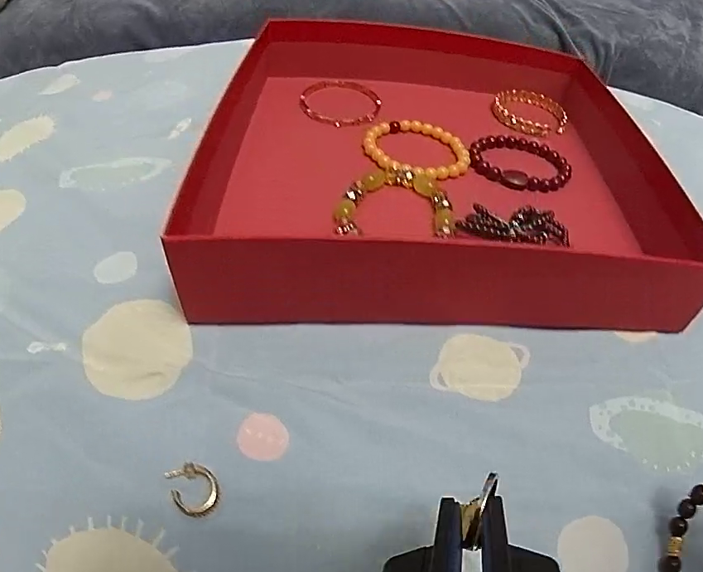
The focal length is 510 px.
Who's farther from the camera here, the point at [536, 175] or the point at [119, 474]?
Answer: The point at [536, 175]
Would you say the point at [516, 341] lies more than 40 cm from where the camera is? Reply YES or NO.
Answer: NO
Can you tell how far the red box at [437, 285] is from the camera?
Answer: Around 19.5 cm
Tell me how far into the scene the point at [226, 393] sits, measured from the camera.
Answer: Around 19.0 cm
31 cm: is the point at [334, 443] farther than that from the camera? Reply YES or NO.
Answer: NO
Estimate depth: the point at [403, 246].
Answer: Around 18.0 cm
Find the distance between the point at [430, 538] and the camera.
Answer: Around 15.5 cm
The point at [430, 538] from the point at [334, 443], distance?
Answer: Around 4.9 cm
